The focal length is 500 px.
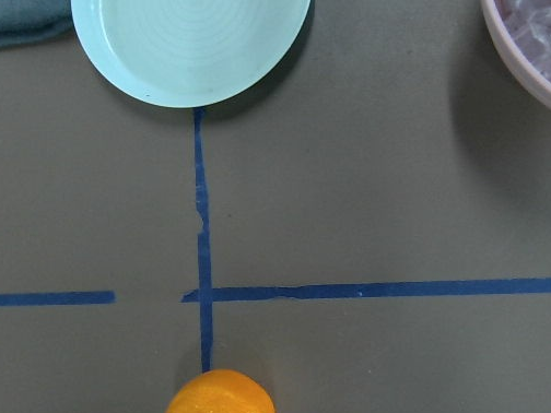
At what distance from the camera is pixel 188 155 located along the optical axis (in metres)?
0.387

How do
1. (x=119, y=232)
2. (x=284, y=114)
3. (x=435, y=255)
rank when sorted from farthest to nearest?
(x=119, y=232) → (x=284, y=114) → (x=435, y=255)

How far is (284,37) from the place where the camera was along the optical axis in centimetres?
36.5

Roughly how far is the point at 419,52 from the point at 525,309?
0.628 feet

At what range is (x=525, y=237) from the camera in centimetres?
33.3

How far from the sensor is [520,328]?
332 millimetres

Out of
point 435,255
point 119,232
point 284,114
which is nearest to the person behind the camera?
point 435,255

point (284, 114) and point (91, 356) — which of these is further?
point (91, 356)

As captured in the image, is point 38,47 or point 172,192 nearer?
point 172,192

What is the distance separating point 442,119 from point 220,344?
0.228m

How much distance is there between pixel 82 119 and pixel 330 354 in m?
0.264

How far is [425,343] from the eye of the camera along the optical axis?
34.5cm

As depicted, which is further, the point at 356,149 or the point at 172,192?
the point at 172,192

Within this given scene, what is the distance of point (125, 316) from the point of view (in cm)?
39.3

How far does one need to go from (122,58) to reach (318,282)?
228mm

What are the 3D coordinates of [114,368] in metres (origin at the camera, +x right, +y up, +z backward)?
(-0.123, -0.124, -0.393)

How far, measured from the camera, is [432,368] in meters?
0.343

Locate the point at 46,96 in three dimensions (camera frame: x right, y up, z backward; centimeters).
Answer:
(-18.5, 8.9, -41.5)

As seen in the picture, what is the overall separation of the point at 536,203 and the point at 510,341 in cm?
9.5

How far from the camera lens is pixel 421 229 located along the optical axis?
1.141 ft

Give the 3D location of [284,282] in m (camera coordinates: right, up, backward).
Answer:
(0.007, -0.055, -0.367)

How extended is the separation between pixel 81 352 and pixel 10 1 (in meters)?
0.287

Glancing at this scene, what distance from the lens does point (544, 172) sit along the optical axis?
332mm
